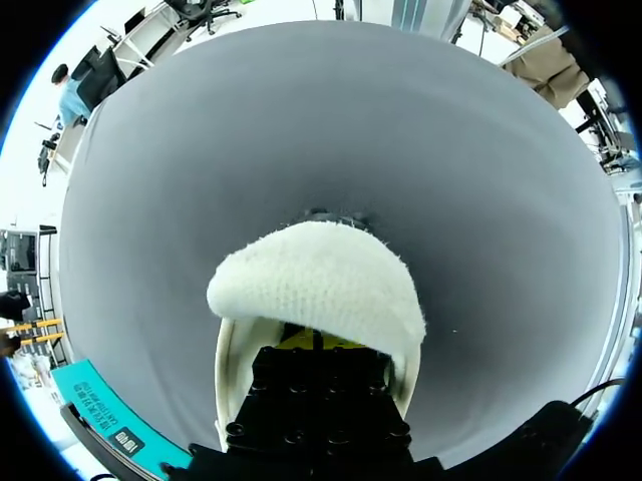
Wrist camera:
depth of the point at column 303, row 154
Around 15 cm.
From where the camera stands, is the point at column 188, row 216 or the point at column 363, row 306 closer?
The point at column 363, row 306.
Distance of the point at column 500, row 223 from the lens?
Around 13 cm.
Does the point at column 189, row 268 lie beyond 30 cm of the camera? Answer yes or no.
No.
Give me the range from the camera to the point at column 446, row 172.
Around 14 cm.
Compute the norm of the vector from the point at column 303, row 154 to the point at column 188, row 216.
Around 11 cm.
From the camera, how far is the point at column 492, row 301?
Around 13 cm.
